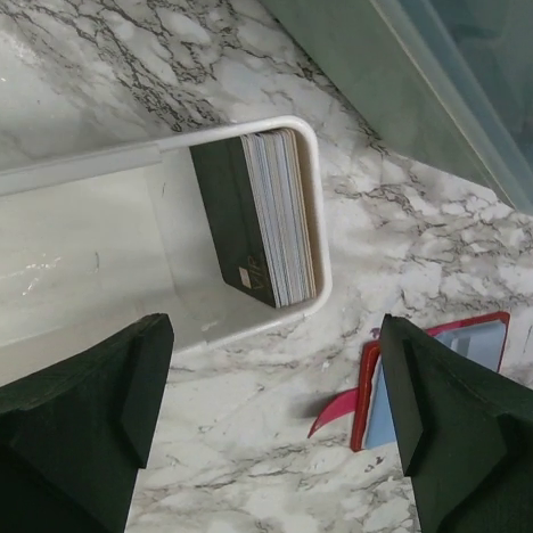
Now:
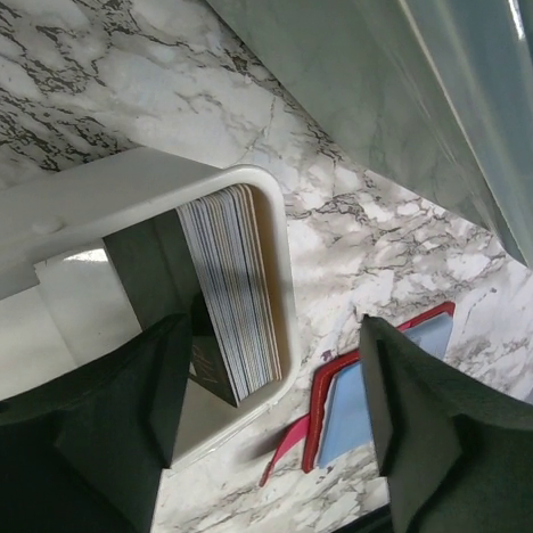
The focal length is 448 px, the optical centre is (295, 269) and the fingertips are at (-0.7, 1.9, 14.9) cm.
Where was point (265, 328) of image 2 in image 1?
[303, 248]
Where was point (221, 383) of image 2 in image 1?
[266, 286]
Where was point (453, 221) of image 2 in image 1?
[502, 230]
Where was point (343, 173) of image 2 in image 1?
[390, 166]
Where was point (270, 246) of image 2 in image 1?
[308, 181]
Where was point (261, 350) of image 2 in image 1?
[300, 266]
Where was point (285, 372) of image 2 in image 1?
[318, 292]
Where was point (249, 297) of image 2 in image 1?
[292, 219]
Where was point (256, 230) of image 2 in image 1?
[298, 166]
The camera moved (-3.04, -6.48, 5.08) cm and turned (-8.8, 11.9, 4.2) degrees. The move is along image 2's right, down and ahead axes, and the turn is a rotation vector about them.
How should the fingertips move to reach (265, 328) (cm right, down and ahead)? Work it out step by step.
Same point in image 1: (303, 248)
Lens distortion: small
Corrected for the turn = (303, 248) rotated by (8.8, -11.9, -4.2) degrees = (204, 180)
Parallax in y = 180 - 328 = -148 px
Pixels from centre = 180 - 269 = -89 px
Depth = (focal length × move down - pixels from centre × move ahead) / parallax = (448 × (-6.48) - (-89) × 5.08) / (-148) = (-2903.04 - (-452.12)) / (-148) = -2450.92 / (-148) = 16.6 cm
Right of the camera = (x - centre x) × depth / focal length = (265 - 295) × 16.6 / 448 = -1.1 cm
Down from the camera = (y - centre y) × depth / focal length = (328 - 269) × 16.6 / 448 = 2.2 cm
From the fingertips = (right, down, depth) - fingertips = (-1.1, 2.2, 16.6) - (-0.7, 1.9, 14.9) = (-0.4, 0.3, 1.7) cm
Between the fingers? maybe
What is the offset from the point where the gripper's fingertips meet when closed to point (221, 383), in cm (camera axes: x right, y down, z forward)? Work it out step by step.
Same point in image 1: (266, 286)
Lens distortion: small
Corrected for the turn = (266, 286) rotated by (8.8, -11.9, -4.2) degrees = (168, 222)
Parallax in y = 222 - 383 = -161 px
Pixels from centre = 222 - 269 = -47 px
Depth = (focal length × move down - pixels from centre × move ahead) / parallax = (448 × (-6.48) - (-47) × 5.08) / (-161) = (-2903.04 - (-238.76)) / (-161) = -2664.28 / (-161) = 16.5 cm
Right of the camera = (x - centre x) × depth / focal length = (221 - 295) × 16.5 / 448 = -2.7 cm
Down from the camera = (y - centre y) × depth / focal length = (383 - 269) × 16.5 / 448 = 4.2 cm
From the fingertips = (right, down, depth) - fingertips = (-2.7, 4.2, 16.5) - (-0.7, 1.9, 14.9) = (-2.0, 2.3, 1.6) cm
Between the fingers? no
